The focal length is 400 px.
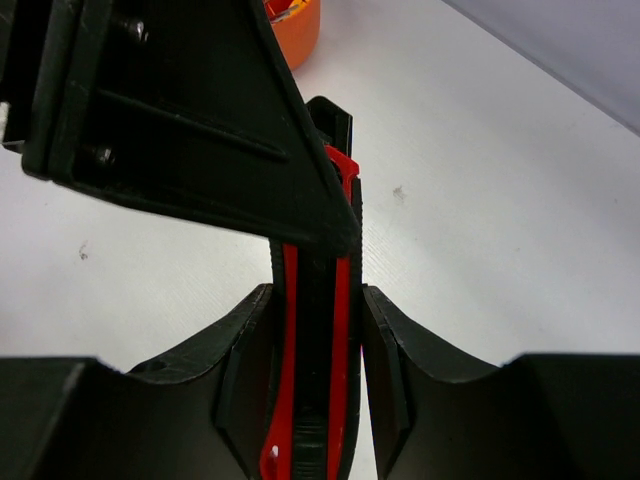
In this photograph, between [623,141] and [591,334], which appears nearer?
[591,334]

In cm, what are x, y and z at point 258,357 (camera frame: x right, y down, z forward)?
(-1.6, 3.2, 10.6)

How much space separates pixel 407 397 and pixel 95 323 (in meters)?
0.42

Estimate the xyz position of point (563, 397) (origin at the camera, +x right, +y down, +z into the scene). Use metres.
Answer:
(0.020, 0.013, 0.031)

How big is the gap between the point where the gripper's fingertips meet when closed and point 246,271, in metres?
0.28

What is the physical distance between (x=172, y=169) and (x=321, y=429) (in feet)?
0.33

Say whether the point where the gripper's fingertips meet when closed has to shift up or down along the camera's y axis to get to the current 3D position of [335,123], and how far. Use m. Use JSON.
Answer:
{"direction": "up", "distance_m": 0.059}

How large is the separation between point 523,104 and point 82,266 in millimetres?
544

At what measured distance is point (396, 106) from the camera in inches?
18.86

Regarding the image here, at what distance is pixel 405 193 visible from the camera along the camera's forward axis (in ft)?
1.45

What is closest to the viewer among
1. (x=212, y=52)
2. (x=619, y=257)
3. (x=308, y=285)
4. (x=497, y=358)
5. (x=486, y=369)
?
(x=486, y=369)

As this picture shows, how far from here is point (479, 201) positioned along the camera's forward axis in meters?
0.44

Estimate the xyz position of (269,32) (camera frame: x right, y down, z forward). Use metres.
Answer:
(-0.012, -0.051, 0.097)

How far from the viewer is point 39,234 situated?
0.44 meters

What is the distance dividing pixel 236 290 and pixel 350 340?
0.29 metres

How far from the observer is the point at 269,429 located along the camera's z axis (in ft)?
0.45

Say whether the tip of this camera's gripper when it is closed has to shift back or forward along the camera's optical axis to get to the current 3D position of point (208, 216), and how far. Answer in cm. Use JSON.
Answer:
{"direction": "back", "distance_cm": 4.1}

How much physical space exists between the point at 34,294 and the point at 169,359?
437mm

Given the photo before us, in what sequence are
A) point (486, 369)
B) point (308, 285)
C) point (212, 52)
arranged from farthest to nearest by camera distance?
1. point (308, 285)
2. point (212, 52)
3. point (486, 369)

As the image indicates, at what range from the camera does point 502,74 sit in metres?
0.49

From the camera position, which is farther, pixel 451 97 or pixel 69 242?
pixel 451 97

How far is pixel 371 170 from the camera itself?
1.483 feet

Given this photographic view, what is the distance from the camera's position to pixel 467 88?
1.591ft

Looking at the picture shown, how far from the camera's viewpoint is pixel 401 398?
0.234 feet

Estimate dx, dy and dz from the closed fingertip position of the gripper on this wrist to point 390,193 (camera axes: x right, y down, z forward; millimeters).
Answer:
(83, -71, 294)

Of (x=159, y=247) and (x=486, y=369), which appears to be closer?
(x=486, y=369)

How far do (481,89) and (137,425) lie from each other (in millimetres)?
534
